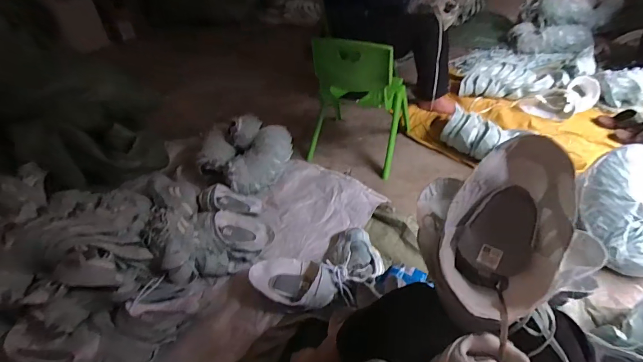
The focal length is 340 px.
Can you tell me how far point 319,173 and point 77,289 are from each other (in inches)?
35.19

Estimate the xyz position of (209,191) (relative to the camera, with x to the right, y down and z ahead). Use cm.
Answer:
(-40.5, 3.6, 124.2)

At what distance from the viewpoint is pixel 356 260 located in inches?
39.06

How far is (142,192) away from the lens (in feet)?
4.16

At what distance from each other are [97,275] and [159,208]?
1.367 ft

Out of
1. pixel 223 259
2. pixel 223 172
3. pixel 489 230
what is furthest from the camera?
pixel 223 172

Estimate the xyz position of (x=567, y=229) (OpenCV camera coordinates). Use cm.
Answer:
(28.9, 5.7, 40.6)

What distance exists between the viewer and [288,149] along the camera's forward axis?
4.929ft

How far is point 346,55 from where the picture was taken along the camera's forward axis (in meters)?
1.19

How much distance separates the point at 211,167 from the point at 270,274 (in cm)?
54.1

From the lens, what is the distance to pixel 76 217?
3.253 ft

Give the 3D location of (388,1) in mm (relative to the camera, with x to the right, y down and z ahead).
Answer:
(334, -896, 1723)

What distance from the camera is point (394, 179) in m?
1.40

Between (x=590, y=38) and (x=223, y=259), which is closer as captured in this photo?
(x=223, y=259)

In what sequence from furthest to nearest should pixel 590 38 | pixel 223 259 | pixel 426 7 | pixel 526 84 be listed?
1. pixel 590 38
2. pixel 526 84
3. pixel 426 7
4. pixel 223 259

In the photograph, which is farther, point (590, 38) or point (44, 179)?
point (590, 38)

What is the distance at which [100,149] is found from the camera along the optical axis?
1.28 metres

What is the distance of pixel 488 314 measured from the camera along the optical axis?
421 mm

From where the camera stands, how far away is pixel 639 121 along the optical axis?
59.70 inches

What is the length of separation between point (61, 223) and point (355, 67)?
1019 millimetres

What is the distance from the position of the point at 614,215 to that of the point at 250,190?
46.73 inches

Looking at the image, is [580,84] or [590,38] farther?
[590,38]

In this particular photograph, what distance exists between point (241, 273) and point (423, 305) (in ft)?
2.34
